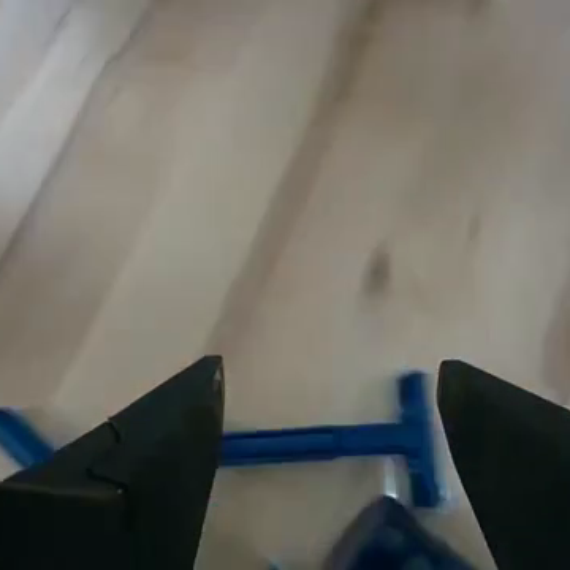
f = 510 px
> What's the distance to the blue T-shaped stick at (314, 440) from the camera position in centimetres?
about 15.7 centimeters
> In the eye-in-hand camera, how far vertically is the blue T-shaped stick at (314, 440) from the gripper's approach line in centimetres?
4.2 centimeters down
